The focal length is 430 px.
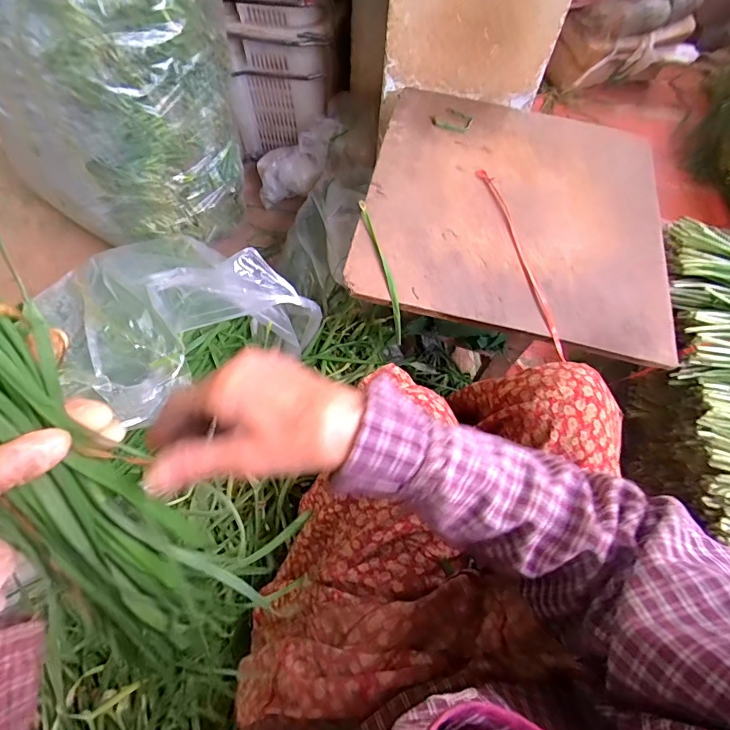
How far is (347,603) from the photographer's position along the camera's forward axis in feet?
1.26

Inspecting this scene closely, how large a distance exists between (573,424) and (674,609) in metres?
0.19

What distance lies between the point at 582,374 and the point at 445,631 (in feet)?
0.87

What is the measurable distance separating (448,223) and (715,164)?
155.9 centimetres

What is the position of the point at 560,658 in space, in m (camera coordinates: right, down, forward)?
(0.160, 0.240, 0.359)

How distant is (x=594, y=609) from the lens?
266 millimetres

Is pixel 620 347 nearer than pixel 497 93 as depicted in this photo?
Yes

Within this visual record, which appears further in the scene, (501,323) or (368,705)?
(501,323)

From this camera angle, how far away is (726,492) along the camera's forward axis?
1.833 ft

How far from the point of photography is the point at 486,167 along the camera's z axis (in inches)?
26.39

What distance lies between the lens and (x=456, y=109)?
72.9cm

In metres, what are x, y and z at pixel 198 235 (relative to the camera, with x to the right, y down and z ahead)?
(-0.373, -0.290, 0.954)

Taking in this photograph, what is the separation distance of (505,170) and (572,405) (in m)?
0.44

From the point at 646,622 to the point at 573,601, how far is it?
0.05 metres

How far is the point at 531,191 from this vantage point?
658 millimetres

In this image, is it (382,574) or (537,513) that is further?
(382,574)

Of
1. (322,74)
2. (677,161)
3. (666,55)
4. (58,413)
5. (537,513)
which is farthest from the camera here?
(666,55)

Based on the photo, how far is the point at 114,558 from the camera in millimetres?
284

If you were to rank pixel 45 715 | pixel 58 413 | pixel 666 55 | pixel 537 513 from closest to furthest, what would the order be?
pixel 58 413 < pixel 537 513 < pixel 45 715 < pixel 666 55

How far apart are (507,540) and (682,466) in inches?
21.66

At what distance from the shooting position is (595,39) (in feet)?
4.45

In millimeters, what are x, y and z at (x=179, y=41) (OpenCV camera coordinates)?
(-299, -523, 684)

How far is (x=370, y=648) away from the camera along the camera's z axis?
36.3cm
